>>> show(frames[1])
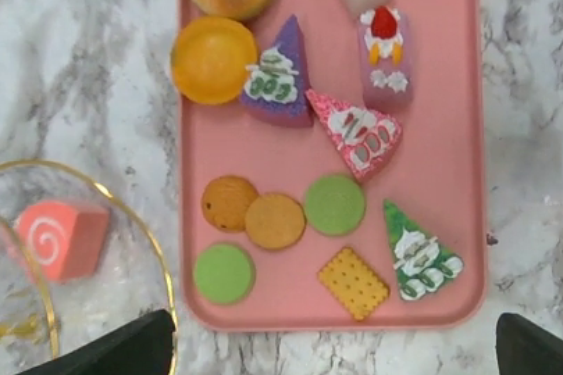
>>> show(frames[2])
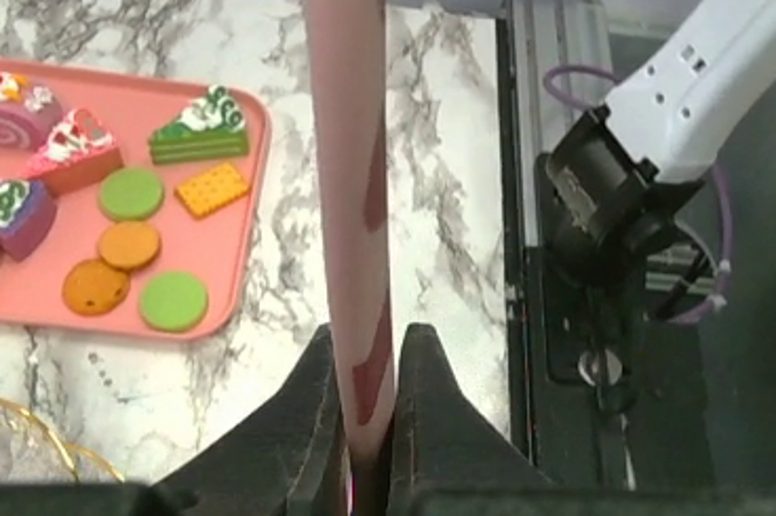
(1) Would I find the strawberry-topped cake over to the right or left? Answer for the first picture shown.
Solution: right
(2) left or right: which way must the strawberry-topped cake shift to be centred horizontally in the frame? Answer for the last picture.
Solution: right
